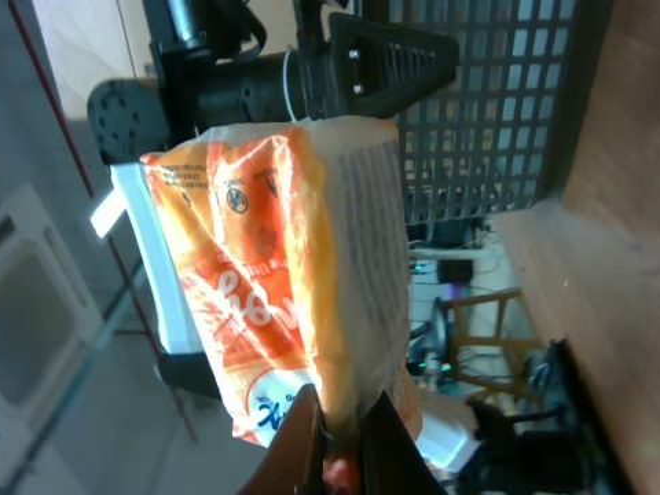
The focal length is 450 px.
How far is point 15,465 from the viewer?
2.819 metres

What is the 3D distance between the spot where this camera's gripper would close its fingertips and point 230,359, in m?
0.030

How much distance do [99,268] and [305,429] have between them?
3864mm

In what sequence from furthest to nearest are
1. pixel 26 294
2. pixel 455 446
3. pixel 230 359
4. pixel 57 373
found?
pixel 57 373 > pixel 26 294 > pixel 455 446 > pixel 230 359

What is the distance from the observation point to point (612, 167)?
0.436 m

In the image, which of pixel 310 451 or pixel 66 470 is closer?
pixel 310 451

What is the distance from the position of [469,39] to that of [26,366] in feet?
10.890

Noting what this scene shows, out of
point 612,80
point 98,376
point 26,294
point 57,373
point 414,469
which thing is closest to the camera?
point 414,469

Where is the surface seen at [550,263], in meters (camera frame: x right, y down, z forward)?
(0.293, 0.021, 0.575)

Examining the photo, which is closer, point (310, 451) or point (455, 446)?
point (310, 451)

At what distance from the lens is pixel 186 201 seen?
9.3 cm

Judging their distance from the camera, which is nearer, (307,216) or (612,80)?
(307,216)

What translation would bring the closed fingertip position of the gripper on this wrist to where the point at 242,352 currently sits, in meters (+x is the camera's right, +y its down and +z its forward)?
(-0.025, -0.011, 0.006)

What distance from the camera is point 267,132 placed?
0.254 ft

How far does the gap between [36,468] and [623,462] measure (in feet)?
11.640

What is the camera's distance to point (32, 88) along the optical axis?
2943 mm

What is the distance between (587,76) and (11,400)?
11.103ft

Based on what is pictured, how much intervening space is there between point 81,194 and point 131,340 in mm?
1280

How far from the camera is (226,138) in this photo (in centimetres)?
8.4

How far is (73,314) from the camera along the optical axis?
3260 mm

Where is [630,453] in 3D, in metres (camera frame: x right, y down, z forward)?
(0.283, 0.194, 0.401)

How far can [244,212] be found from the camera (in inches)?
3.32

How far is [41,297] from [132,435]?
1.509 m

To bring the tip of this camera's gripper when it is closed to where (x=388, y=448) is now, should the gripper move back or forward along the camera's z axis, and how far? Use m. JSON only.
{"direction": "back", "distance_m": 0.029}

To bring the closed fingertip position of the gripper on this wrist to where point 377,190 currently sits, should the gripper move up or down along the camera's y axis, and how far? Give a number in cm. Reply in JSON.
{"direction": "up", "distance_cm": 4.5}

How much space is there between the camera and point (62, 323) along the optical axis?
3166 millimetres

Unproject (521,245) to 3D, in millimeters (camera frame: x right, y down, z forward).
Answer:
(301, -3, 681)
